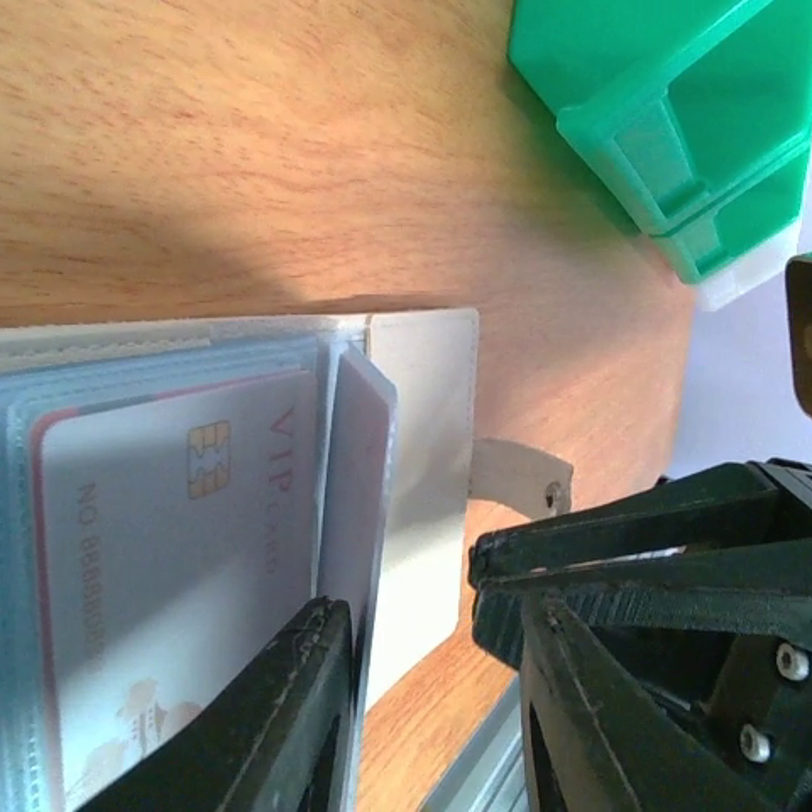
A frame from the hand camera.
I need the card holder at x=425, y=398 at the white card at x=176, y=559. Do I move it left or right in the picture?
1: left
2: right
1
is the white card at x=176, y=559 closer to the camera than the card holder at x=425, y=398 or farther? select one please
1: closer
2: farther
1
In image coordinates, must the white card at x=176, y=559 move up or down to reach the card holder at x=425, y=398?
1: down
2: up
2
